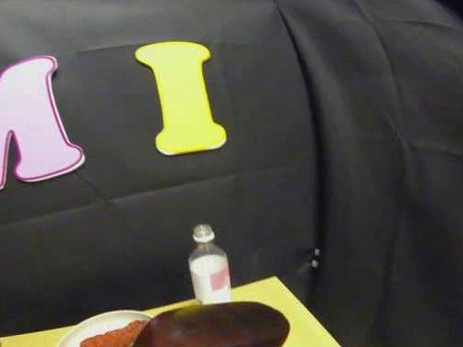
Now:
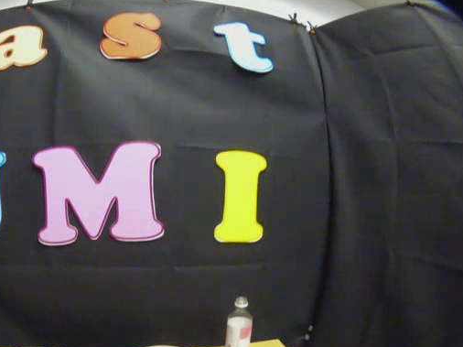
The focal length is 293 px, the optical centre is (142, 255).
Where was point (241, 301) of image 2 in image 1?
[202, 233]
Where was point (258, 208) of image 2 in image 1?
[211, 105]
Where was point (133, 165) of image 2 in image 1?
[24, 87]
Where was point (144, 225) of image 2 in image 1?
[56, 155]
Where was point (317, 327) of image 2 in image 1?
[326, 250]
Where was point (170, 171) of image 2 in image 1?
[76, 83]
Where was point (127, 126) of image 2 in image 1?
[13, 51]
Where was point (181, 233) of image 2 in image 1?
[109, 154]
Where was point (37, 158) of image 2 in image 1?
out of view
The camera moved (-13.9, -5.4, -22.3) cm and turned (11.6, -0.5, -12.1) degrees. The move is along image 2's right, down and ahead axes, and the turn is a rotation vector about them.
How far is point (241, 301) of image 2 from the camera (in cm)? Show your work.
In image 1: (202, 233)
Lens distortion: too large to triangulate
Estimated depth ≈ 64.9 cm
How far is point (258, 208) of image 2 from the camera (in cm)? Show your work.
In image 1: (211, 105)
Lens distortion: too large to triangulate
Estimated depth ≈ 85.3 cm
